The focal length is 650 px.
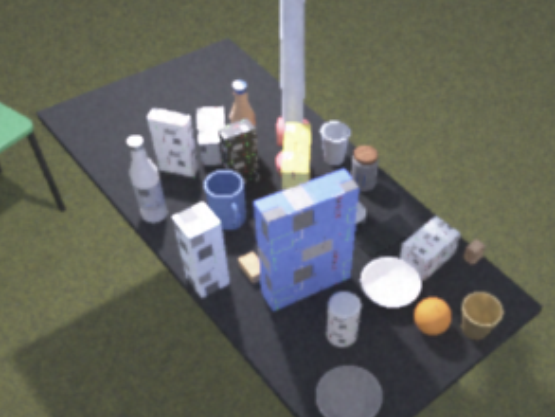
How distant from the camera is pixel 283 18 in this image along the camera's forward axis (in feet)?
4.753

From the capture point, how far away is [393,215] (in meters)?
1.645

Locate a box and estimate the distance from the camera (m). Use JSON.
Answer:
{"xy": [201, 249], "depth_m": 1.379}

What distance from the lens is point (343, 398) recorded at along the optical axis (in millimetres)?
1301

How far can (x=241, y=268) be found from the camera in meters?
1.541

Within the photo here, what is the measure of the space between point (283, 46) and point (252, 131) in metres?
0.220

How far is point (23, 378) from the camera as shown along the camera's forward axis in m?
2.416

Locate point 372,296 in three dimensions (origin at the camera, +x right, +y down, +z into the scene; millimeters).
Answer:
(215, 200, 1457)

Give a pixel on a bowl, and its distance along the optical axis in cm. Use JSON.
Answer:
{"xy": [391, 281], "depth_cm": 149.9}

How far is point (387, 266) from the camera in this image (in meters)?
1.510

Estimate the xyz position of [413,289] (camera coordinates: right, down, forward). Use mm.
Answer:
(314, 184, 1464)

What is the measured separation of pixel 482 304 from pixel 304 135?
22.34 inches

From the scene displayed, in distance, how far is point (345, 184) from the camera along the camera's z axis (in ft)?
4.261

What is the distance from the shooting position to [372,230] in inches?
63.04
